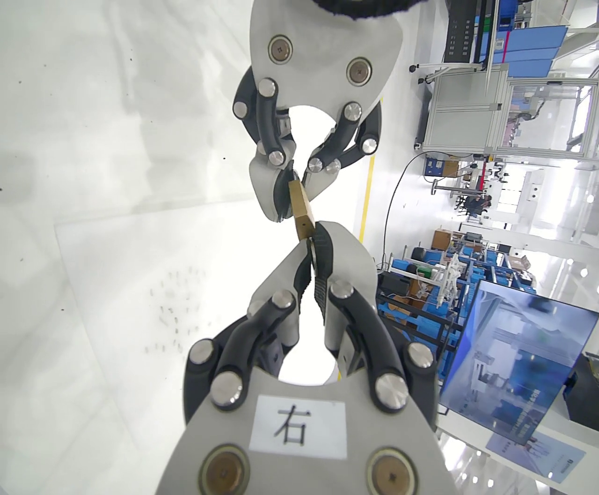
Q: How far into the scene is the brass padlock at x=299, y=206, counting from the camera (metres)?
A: Roughly 0.129 metres.
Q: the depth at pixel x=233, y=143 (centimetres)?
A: Roughly 25.1 centimetres.
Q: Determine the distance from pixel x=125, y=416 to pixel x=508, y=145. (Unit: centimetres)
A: Roughly 366.8 centimetres.
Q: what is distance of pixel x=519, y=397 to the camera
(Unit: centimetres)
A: Roughly 169.3 centimetres.
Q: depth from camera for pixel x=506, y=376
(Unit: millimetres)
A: Roughly 1739 millimetres.
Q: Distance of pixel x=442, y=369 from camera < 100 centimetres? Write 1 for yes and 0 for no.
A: 0
